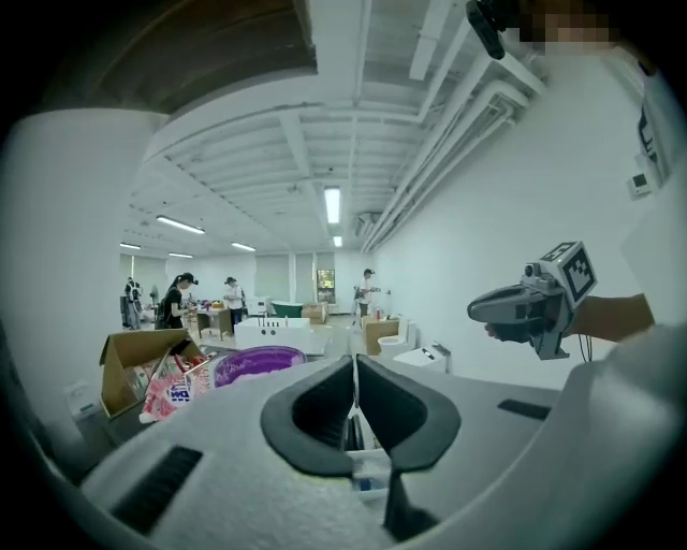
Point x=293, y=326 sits 2.95 m from the camera.
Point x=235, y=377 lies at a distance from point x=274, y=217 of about 3.82 m.
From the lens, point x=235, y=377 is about 0.24 m away.
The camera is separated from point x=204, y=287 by 4.47 m.
